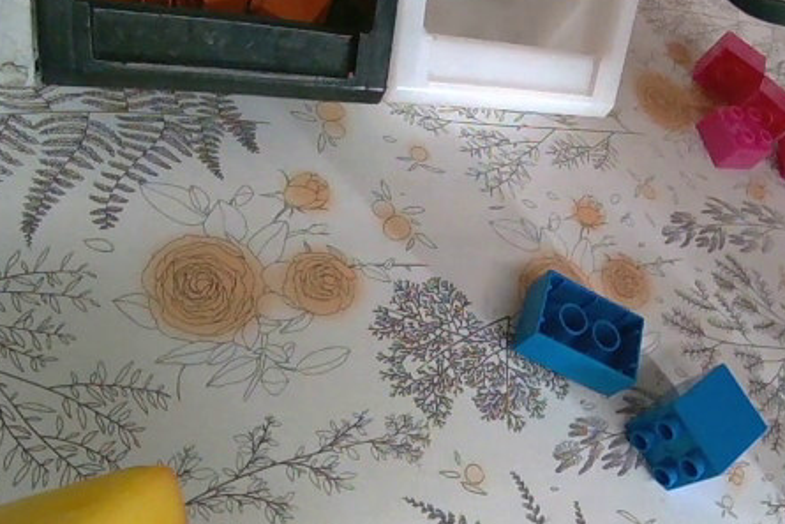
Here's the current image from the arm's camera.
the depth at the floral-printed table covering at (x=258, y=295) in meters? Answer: 0.245
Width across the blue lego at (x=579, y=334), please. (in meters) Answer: 0.036
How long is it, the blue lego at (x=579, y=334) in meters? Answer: 0.051
